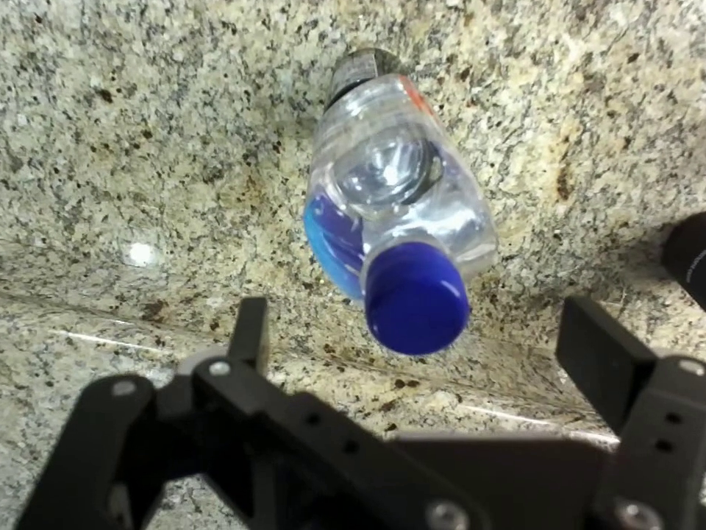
Query: Compute the depth of the surface at <630, 371> in camera coordinates.
(A) 2.3 inches (B) 5.1 inches
Result: B
Query: Compared with the surface at <428, 269>, is the surface at <676, 189> closer to the camera?
(A) No (B) Yes
Result: A
Query: So how far is the surface at <428, 269> from the surface at <164, 162>?
(A) 21.4 inches (B) 9.2 inches (C) 14.0 inches (D) 6.0 inches
Result: C
Query: What's the distance from my viewpoint to the surface at <164, 162>?
(A) 28.7 inches (B) 17.5 inches
Result: B
Query: What is the depth value of the surface at <380, 478>?
(A) 1.4 inches (B) 3.0 inches
Result: B
Query: If I'm looking through this camera, how far away is the surface at <384, 176>?
(A) 3.8 inches (B) 7.4 inches (C) 2.0 inches
Result: B
Query: In this picture, how far from the camera is the surface at <272, 242>?
(A) 10.5 inches (B) 34.8 inches (C) 19.1 inches
Result: C
